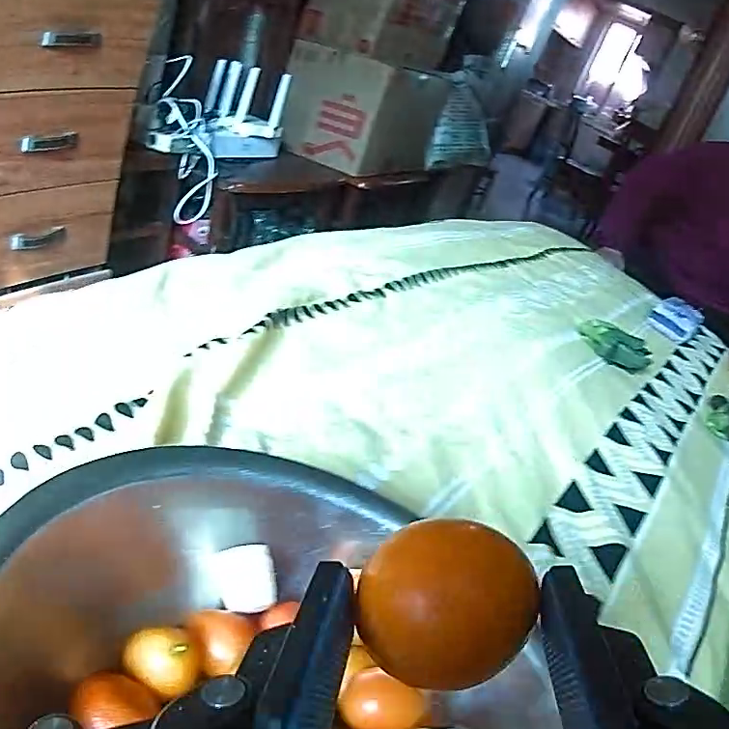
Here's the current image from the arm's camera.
1. In which direction, left or right, would the metal bowl at (98,555) need to slide to be horizontally centred in this wrist-camera image?
Right
2. Quick one: in the image, is the box at (360,115) down or up from the metal bowl at (98,555)?
Up
3. Which way must the large orange at (446,595) move to reach the metal bowl at (98,555), left or right?
Left
4. Say whether the box at (360,115) appears up or down from the large orange at (446,595) in the image.
Up
5. If the box at (360,115) stays put, does the large orange at (446,595) need a nudge closer to the camera or farther from the camera to meet it?
Farther
